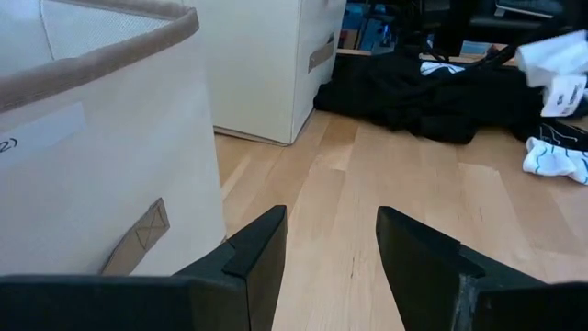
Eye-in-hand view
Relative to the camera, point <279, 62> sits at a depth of 363mm.
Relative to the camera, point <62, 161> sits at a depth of 113mm.
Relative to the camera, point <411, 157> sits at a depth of 413mm.
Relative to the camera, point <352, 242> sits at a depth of 298mm.
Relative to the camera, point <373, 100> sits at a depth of 483mm.
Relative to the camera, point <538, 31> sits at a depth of 562mm.
